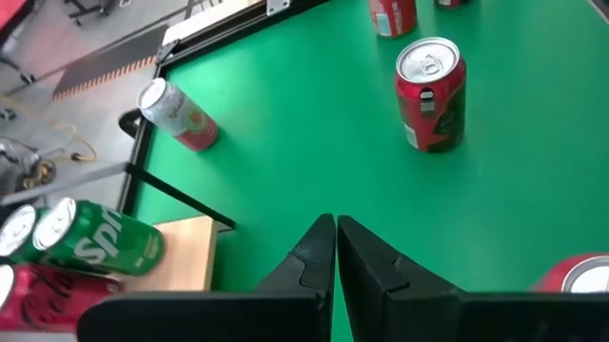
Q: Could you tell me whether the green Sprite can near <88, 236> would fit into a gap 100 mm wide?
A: Yes
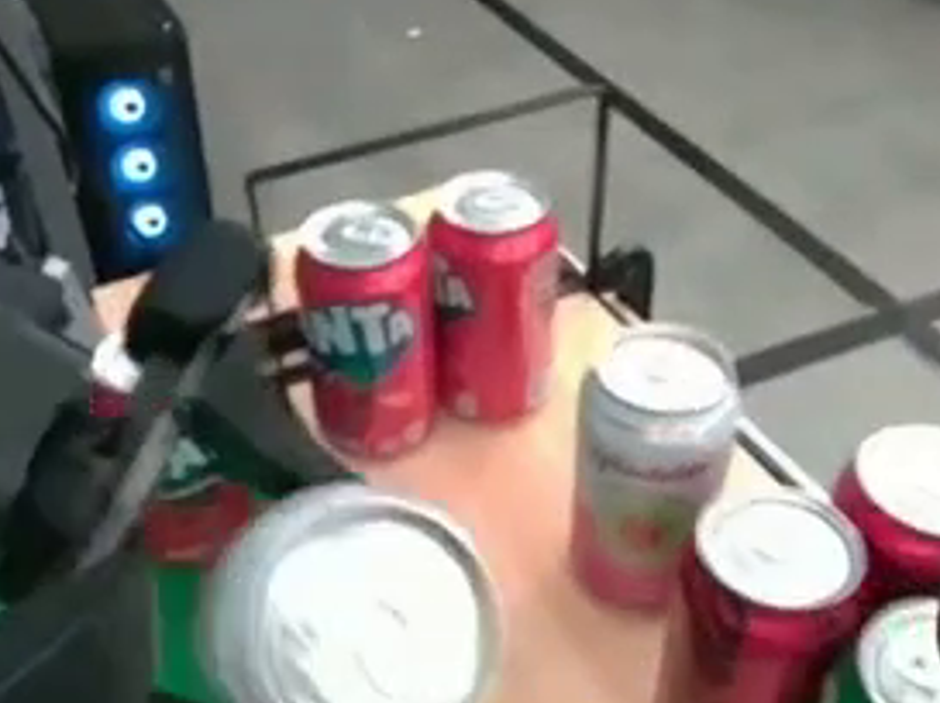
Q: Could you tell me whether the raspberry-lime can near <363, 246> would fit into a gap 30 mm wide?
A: No
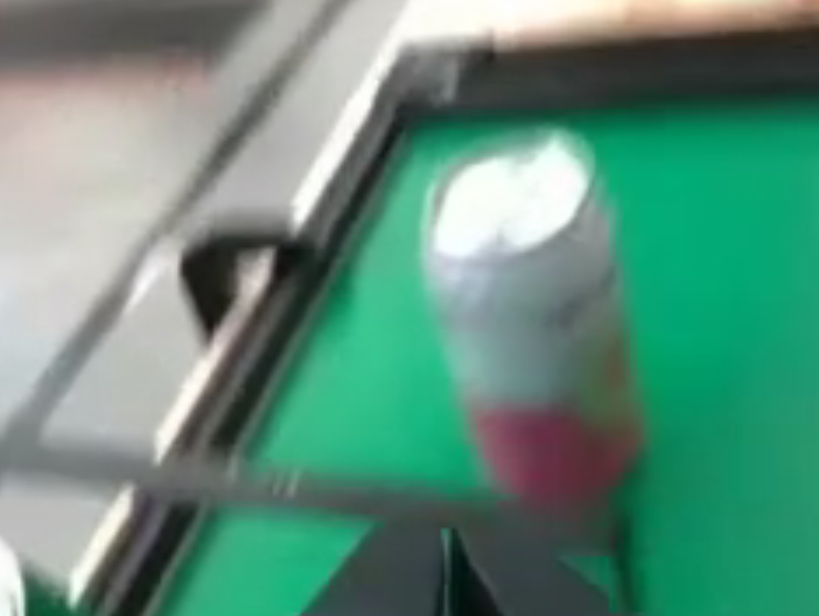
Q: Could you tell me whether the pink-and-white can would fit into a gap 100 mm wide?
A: Yes
